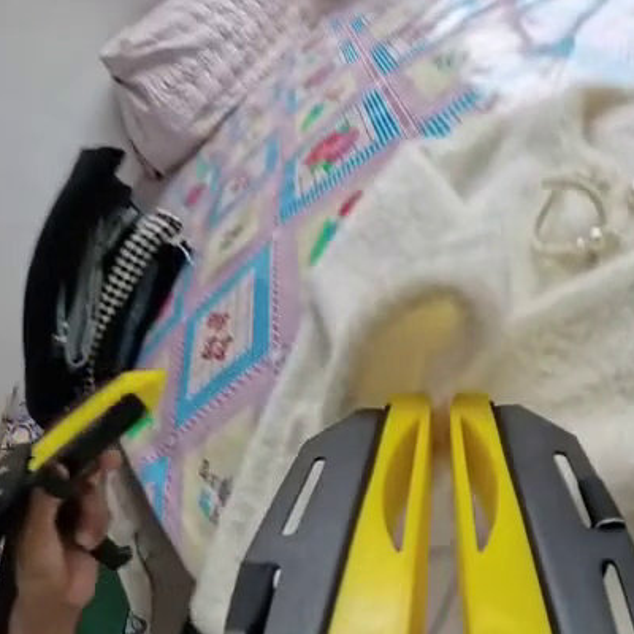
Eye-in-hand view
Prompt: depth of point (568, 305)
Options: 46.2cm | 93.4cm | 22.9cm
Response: 22.9cm

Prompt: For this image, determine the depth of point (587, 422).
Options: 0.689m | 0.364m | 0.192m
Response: 0.192m

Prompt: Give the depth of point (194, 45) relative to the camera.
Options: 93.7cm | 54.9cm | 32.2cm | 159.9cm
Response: 159.9cm

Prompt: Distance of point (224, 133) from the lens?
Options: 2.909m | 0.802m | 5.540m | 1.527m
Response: 1.527m

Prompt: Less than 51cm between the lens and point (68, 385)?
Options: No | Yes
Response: No

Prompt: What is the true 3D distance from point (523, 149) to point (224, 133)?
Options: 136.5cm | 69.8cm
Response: 136.5cm

